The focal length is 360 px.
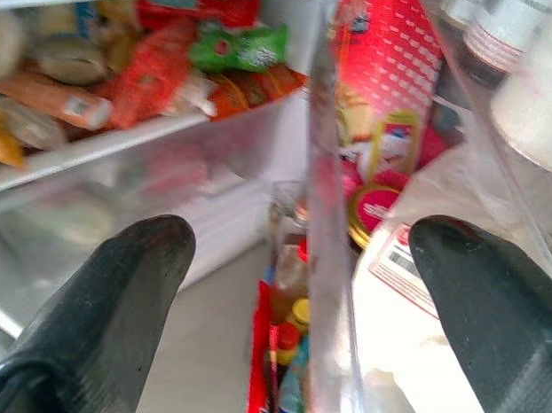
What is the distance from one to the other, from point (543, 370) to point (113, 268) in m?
0.08

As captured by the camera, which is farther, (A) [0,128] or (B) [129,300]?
(A) [0,128]

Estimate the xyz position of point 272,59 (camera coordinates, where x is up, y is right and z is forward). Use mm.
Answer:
(247, -5, 602)

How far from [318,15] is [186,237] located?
0.52 meters

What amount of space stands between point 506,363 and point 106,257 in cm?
7.6

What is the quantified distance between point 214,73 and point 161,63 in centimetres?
10.0

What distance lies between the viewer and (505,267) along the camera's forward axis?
6.7cm

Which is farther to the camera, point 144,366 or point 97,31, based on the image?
point 97,31

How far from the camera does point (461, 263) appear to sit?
7.8 cm

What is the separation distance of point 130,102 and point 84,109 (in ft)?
0.20

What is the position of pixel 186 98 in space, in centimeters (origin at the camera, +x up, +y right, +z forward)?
(16.7, -13.8, 55.6)

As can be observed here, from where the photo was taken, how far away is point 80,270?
0.07m

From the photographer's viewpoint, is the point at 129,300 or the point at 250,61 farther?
the point at 250,61

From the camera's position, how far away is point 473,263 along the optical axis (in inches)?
2.90

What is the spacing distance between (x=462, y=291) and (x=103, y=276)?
0.07 m

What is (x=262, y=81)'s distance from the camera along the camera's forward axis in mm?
616

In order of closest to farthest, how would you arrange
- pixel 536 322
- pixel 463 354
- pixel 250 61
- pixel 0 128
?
pixel 536 322 < pixel 463 354 < pixel 0 128 < pixel 250 61

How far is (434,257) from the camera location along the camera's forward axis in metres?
0.09

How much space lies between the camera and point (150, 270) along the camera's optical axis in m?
0.07

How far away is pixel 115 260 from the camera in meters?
0.07

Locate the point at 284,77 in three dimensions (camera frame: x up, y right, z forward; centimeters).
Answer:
(22.7, 1.5, 62.8)

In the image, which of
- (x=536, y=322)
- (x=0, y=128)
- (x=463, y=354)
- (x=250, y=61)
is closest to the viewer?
(x=536, y=322)

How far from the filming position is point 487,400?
0.07 meters
